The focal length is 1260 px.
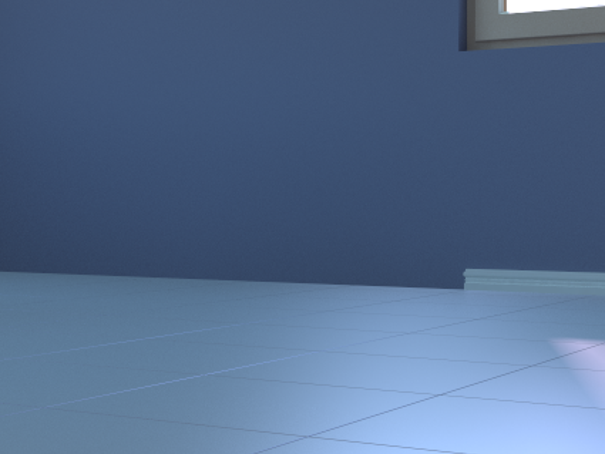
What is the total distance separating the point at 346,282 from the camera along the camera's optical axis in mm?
3974

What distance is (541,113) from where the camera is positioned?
143 inches

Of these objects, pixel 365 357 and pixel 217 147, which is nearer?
pixel 365 357

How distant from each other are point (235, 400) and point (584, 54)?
221cm

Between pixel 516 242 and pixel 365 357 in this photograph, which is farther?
pixel 516 242

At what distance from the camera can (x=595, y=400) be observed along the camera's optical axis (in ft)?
5.47

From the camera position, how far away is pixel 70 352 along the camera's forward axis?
2203 mm

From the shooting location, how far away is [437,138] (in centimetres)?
380

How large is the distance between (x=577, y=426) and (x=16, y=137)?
11.6 feet

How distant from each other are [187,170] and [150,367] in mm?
2329

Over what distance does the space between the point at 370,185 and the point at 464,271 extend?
407mm

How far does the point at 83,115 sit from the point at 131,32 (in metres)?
0.36

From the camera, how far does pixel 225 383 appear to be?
1826mm

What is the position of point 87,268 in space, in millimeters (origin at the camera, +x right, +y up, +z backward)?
(-765, -146, -4511)

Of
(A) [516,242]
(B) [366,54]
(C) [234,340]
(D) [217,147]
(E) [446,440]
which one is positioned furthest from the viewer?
(D) [217,147]

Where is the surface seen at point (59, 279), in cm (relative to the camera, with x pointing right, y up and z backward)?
(-81, -18, -424)

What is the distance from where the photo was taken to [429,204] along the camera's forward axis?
3824mm

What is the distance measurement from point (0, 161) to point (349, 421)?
11.3ft

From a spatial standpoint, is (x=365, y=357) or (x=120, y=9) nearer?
(x=365, y=357)

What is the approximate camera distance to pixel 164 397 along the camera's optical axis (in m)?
1.69

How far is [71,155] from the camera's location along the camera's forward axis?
4.54 meters

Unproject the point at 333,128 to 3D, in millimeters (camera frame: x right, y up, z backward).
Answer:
(99, 311, -3991)

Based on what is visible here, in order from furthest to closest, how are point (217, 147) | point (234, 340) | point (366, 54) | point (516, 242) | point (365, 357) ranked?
point (217, 147) > point (366, 54) > point (516, 242) > point (234, 340) > point (365, 357)
